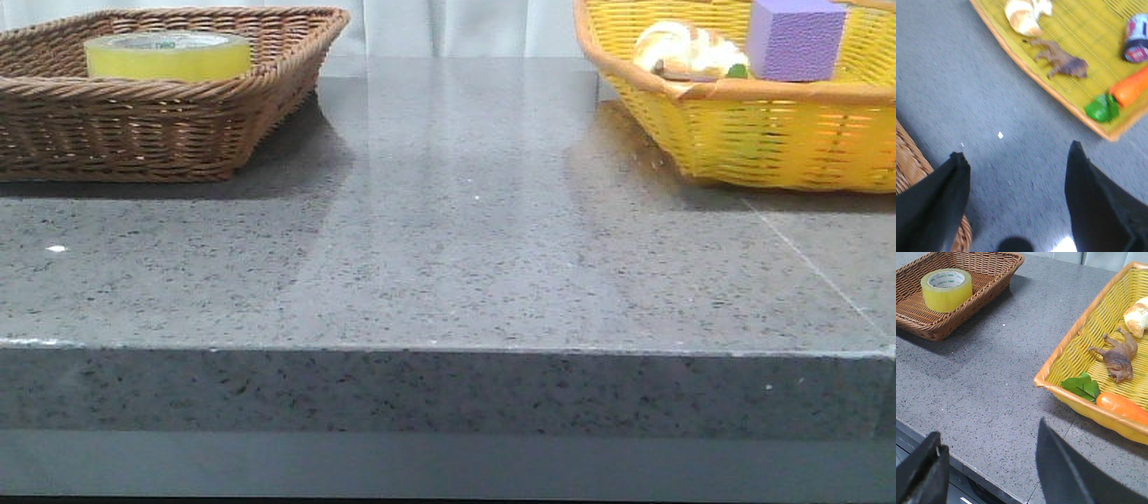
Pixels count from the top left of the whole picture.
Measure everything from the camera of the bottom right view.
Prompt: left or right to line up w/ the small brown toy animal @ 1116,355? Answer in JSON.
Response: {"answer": "right"}

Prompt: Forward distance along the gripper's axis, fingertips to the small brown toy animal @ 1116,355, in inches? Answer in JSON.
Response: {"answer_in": 12.0}

